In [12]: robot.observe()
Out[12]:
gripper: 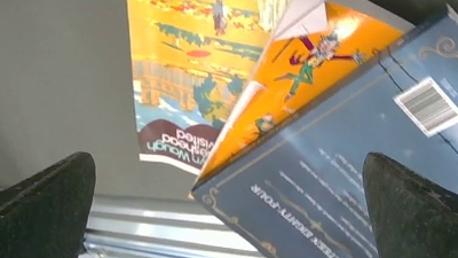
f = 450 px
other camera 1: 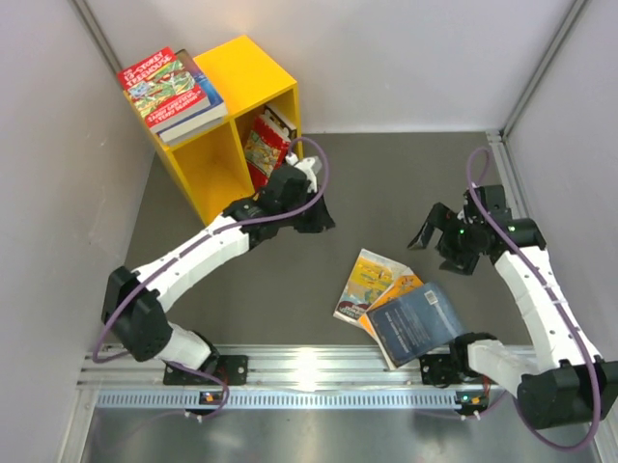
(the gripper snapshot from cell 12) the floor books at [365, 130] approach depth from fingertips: 72 millimetres.
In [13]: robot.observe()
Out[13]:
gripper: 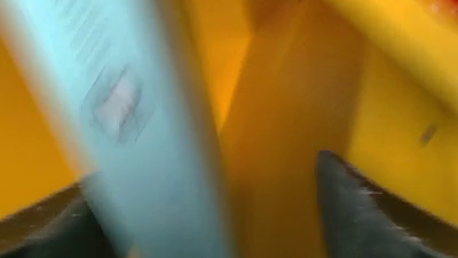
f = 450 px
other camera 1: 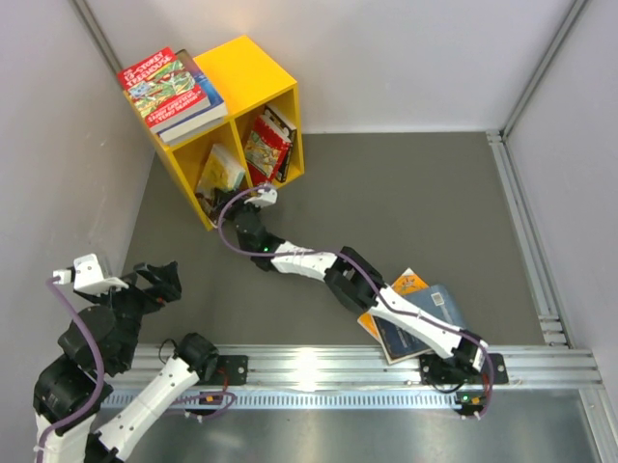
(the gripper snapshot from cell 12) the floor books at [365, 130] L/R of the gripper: Right.
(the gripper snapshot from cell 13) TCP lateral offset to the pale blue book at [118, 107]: Left 16 millimetres.
